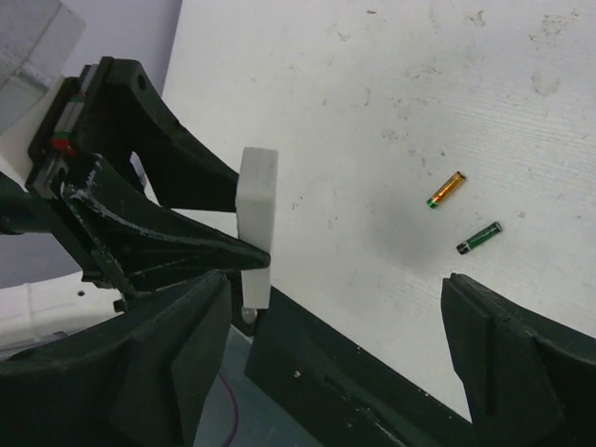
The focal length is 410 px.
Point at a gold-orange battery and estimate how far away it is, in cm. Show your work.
Pixel: (459, 178)
Opposite edges: (429, 206), (461, 174)
Size in pixels = sqrt((461 - 429)^2 + (206 - 174)^2) = 45 px
Actual size ≈ 4.2 cm
Depth = focal length * actual size / size in pixels = 410 * 4.2 / 45 = 38.3 cm
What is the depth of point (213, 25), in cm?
61.8
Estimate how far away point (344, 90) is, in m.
0.468
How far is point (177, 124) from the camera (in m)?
0.232
